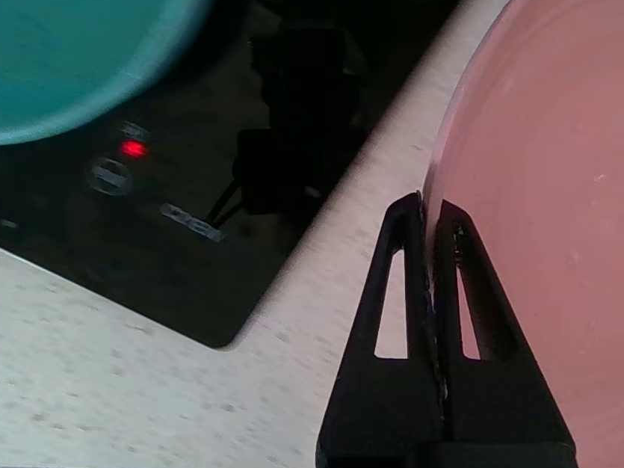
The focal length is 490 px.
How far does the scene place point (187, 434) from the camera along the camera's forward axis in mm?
236

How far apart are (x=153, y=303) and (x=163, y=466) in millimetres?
89

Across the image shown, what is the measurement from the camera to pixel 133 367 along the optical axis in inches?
8.85

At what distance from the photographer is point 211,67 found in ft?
0.58

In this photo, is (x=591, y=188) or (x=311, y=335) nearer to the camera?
(x=591, y=188)

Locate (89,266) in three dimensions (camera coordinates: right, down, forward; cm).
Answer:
(-8.6, 1.3, 20.5)

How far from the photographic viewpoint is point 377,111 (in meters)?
0.18

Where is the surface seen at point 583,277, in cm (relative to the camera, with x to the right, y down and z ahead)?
(10.6, 1.7, 18.0)

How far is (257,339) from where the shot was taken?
22.2 cm

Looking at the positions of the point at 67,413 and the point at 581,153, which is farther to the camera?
the point at 67,413

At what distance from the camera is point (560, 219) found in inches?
6.75

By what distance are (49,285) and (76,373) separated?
4.1 centimetres

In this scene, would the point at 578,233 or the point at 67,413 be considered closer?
the point at 578,233

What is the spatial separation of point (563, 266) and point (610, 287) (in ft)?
0.09

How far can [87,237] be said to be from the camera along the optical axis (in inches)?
7.90

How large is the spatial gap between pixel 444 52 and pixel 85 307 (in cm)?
17.6

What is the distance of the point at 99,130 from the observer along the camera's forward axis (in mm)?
187

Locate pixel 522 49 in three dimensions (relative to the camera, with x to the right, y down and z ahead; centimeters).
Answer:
(6.5, -5.7, 14.5)

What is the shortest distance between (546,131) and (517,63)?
0.03 metres

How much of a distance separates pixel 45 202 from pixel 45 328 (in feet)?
0.18

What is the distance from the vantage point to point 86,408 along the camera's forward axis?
0.752 ft
